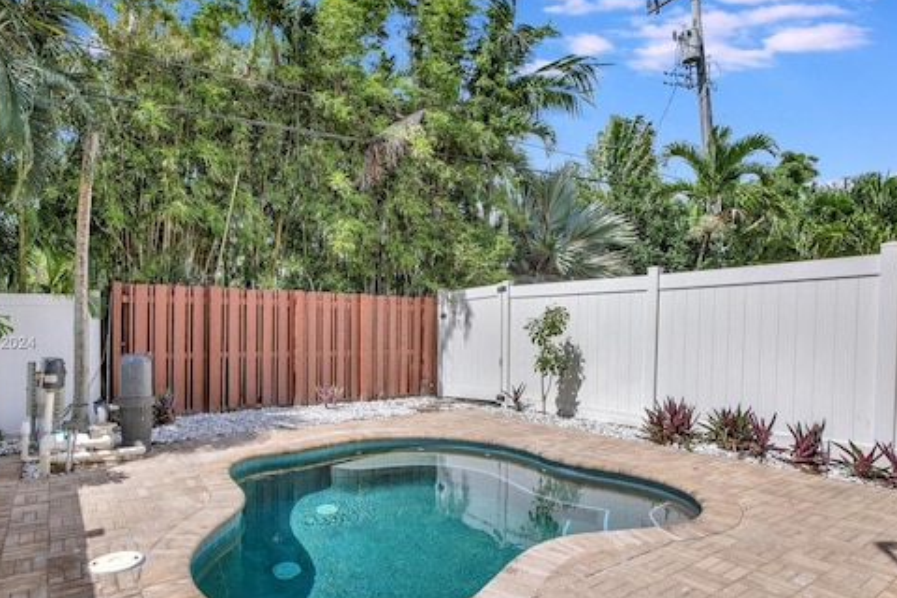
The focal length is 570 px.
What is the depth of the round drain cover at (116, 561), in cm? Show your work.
Edges: (88, 567), (145, 556)
Physical span ≈ 33.4 cm
Span in pixels = √((145 - 88)² + (567 - 556)²) = 58 px
Distance from the camera = focal length × physical span / span in pixels = 570 × 33.4 / 58 = 328.2 cm
